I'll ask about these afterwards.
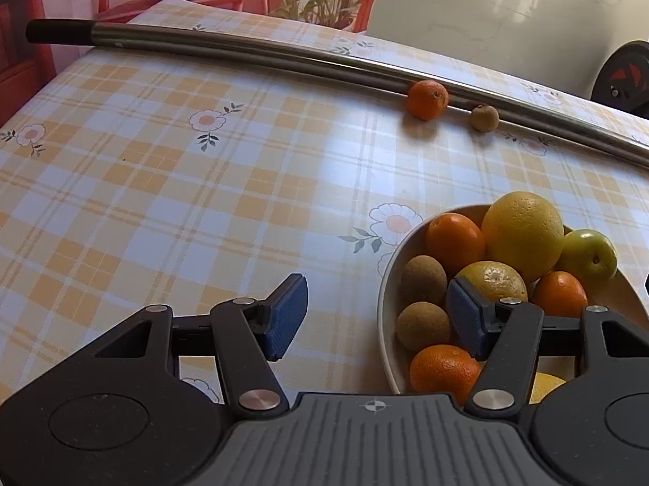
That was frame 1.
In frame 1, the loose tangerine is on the right.
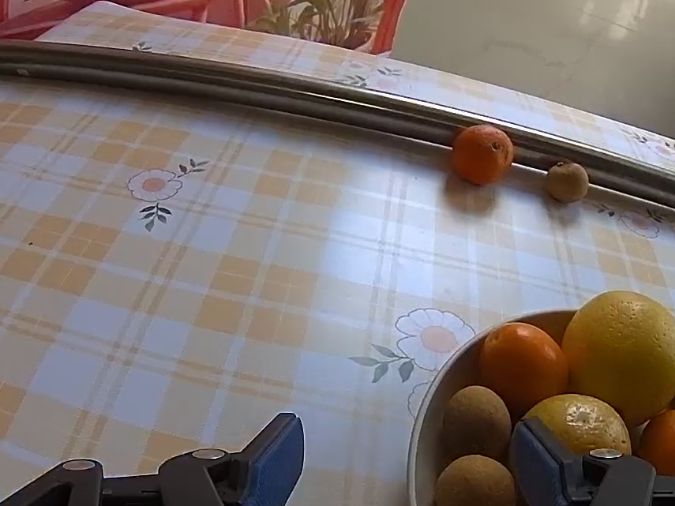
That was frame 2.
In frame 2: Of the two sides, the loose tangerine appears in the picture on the right.
